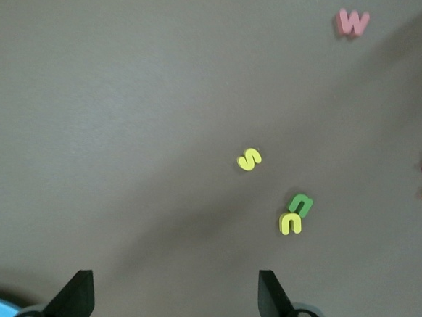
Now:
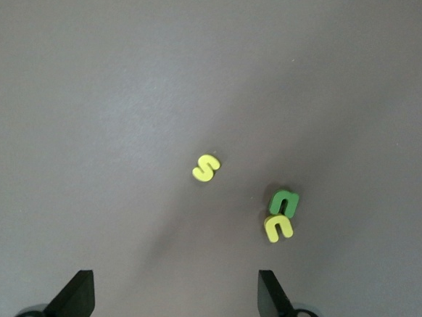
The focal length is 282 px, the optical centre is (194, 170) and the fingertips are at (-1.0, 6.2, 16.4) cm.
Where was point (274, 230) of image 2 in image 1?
[288, 225]
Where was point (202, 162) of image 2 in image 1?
[248, 154]
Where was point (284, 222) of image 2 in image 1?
[297, 220]
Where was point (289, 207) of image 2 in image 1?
[304, 208]
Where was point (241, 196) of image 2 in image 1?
[268, 190]
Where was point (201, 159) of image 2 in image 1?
[248, 151]
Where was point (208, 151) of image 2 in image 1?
[254, 147]
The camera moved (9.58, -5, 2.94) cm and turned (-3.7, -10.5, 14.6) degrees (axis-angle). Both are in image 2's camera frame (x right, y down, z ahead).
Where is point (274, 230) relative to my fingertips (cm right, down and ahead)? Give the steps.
In image 1: (288, 225)
Lens distortion: small
With the camera's turn undone = (288, 225) rotated by (3.7, 10.5, -14.6) degrees = (358, 176)
Shift in x = 358 - 274 = 84 px
Pixels from centre = 358 - 194 = 164 px
Depth = (focal length * move right - pixels from centre * move ahead) / shift = (282 * 9.58 - 164 * 2.94) / 84 = (2701.56 - 482.16) / 84 = 2219.4 / 84 = 26.4 cm
Right of the camera = (x - centre x) * depth / focal length = (274 - 194) * 26.4 / 282 = 7.5 cm
Down from the camera = (y - centre y) * depth / focal length = (230 - 170) * 26.4 / 282 = 5.6 cm
From the fingertips = (right, down, depth) - fingertips = (7.5, 5.6, 26.4) - (-1.0, 6.2, 16.4) = (8.5, -0.6, 10.0) cm
Would the fingertips close on that exact spot? no
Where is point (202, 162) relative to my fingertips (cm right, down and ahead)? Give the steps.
In image 1: (248, 154)
Lens distortion: small
With the camera's turn undone = (248, 154) rotated by (3.7, 10.5, -14.6) degrees = (296, 114)
Shift in x = 296 - 202 = 94 px
Pixels from centre = 296 - 194 = 102 px
Depth = (focal length * move right - pixels from centre * move ahead) / shift = (282 * 9.58 - 102 * 2.94) / 94 = (2701.56 - 299.88) / 94 = 2401.68 / 94 = 25.5 cm
Right of the camera = (x - centre x) * depth / focal length = (202 - 194) * 25.5 / 282 = 0.7 cm
Down from the camera = (y - centre y) * depth / focal length = (162 - 170) * 25.5 / 282 = -0.7 cm
From the fingertips = (right, down, depth) - fingertips = (0.7, -0.7, 25.5) - (-1.0, 6.2, 16.4) = (1.7, -6.9, 9.1) cm
Would the fingertips close on that exact spot? no
